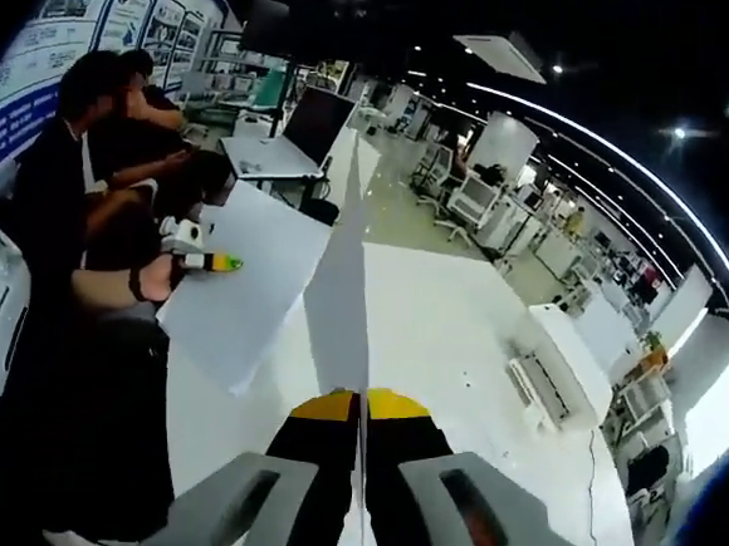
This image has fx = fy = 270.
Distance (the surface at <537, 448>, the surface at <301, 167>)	101.0 cm
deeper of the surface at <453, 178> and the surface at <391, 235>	the surface at <453, 178>
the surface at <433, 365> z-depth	54.9 cm
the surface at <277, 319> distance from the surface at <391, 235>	245.4 cm
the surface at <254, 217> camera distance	40.4 cm
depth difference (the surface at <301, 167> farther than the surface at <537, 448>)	27.9 cm
